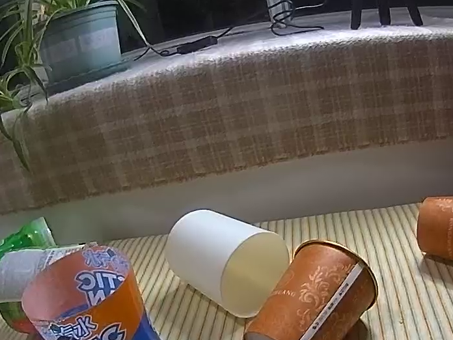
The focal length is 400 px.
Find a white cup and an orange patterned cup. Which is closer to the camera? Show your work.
White cup: at (226, 259), depth ~ 29.9 cm
Orange patterned cup: at (310, 311), depth ~ 25.1 cm
Compare the depths: 25.1 < 29.9
Answer: orange patterned cup
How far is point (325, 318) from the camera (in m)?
0.251
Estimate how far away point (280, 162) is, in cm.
46.3
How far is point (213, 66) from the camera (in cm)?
41.0
